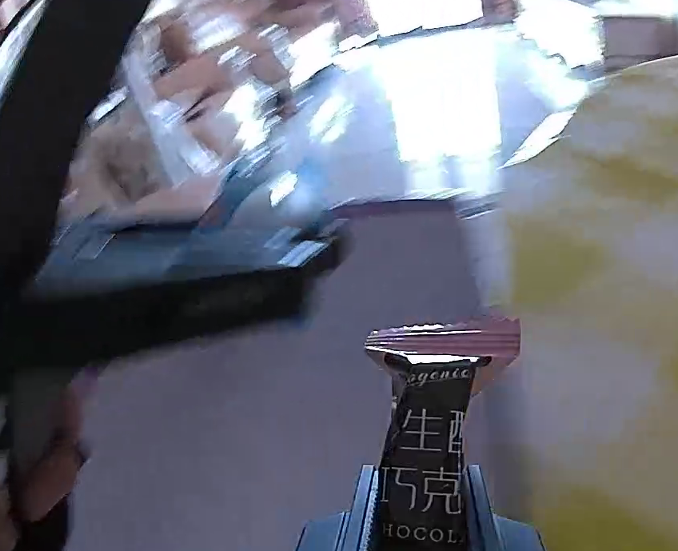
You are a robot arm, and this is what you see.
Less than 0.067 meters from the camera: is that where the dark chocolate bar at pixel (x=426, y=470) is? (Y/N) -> N
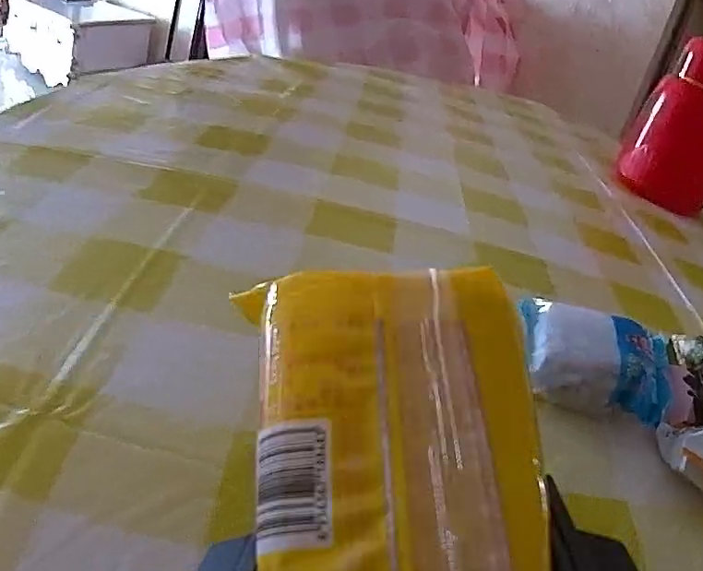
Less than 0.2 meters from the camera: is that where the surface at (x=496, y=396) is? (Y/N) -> Y
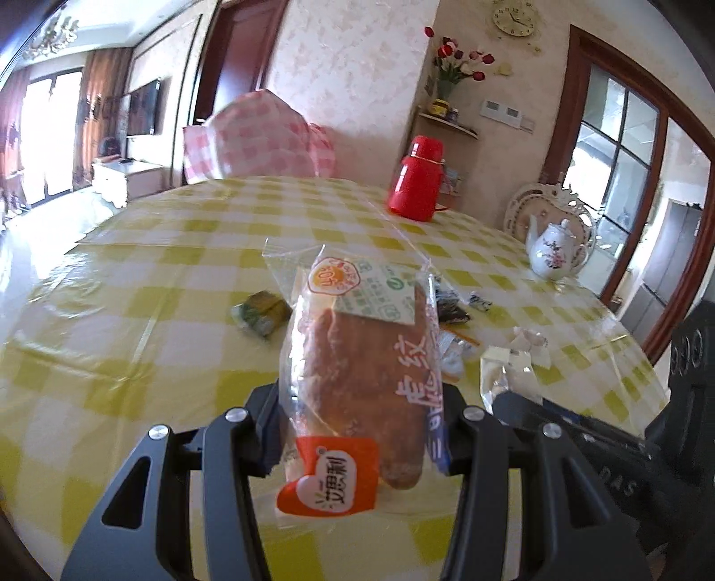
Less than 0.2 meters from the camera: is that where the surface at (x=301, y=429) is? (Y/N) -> Y
